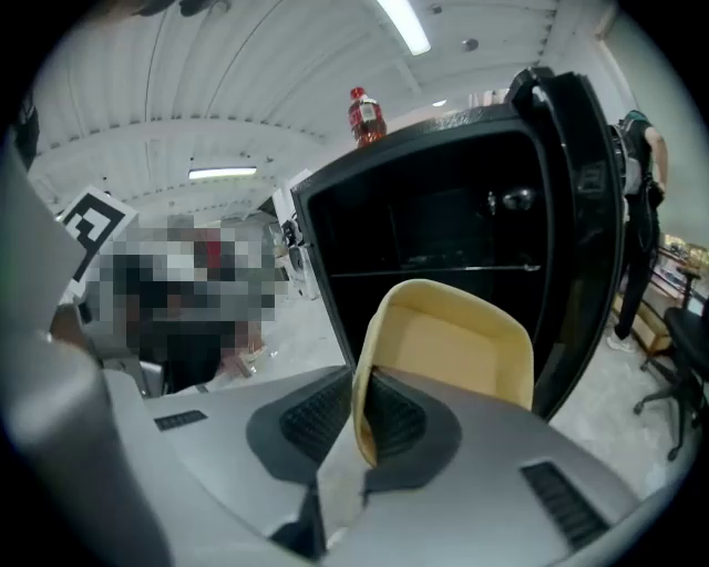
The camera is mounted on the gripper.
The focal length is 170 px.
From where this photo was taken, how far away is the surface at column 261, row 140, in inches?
Around 75.0in.

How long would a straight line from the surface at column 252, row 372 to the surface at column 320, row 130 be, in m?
approx 3.478m

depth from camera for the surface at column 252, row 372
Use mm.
Maybe 1225mm.

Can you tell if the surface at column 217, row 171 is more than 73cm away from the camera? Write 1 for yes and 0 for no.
1

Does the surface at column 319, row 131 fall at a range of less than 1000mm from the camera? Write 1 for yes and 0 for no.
0

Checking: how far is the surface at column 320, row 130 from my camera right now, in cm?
Depth: 217.9cm.

